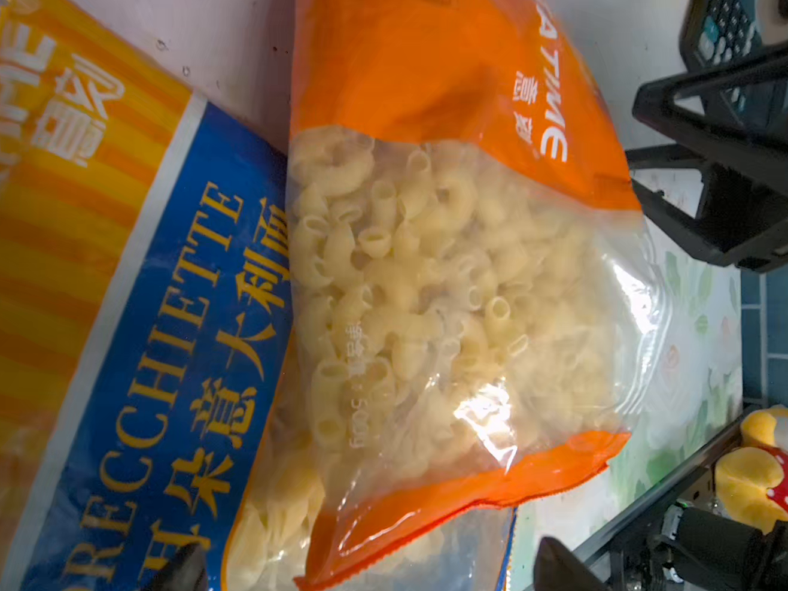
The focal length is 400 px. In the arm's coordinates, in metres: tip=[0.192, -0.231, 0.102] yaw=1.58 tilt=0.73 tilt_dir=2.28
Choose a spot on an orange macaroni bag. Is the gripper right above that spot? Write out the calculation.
Orange macaroni bag: pixel (476, 287)
Going straight down, the gripper lands at: (339, 537)
Gap right in the picture ≈ 0.046 m
Gap up in the picture ≈ 0.061 m
Picture right, in the arm's axes = (cos(yaw), sin(yaw)) = (cos(1.58), sin(1.58)) = (-0.009, 1.000)
Picture up, in the arm's axes = (-sin(yaw), cos(yaw)) = (-1.000, -0.009)
Move = gap right × picture right + gap up × picture up = 0.046 × (-0.009, 1.000) + 0.061 × (-1.000, -0.009) = (-0.061, 0.045) m
Goal = tip + move = (0.192, -0.231) + (-0.061, 0.045) = (0.131, -0.186) m
Length of the move = √((-0.061)² + 0.045²) = 0.076 m
Lined up (within 0.02 m)? 0.076 ≥ 0.02, so no
